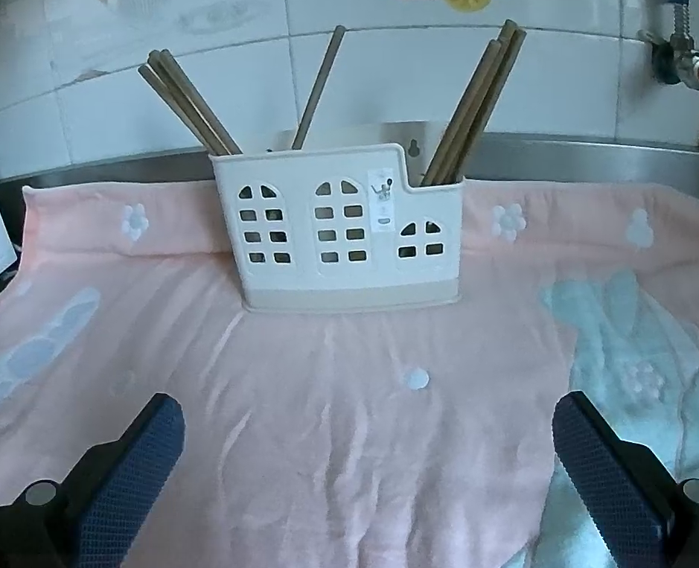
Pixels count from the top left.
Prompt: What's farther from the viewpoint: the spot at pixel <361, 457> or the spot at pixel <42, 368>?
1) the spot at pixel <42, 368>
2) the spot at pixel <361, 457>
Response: 1) the spot at pixel <42, 368>

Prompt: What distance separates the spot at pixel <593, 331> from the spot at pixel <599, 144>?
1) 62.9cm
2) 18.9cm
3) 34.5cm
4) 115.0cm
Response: 2) 18.9cm

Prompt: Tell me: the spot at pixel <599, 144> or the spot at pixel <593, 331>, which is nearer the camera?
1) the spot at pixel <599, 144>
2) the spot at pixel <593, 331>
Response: 2) the spot at pixel <593, 331>

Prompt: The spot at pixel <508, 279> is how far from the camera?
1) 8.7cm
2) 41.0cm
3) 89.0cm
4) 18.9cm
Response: 2) 41.0cm

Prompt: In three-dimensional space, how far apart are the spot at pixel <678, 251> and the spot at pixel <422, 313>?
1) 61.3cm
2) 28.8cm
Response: 2) 28.8cm

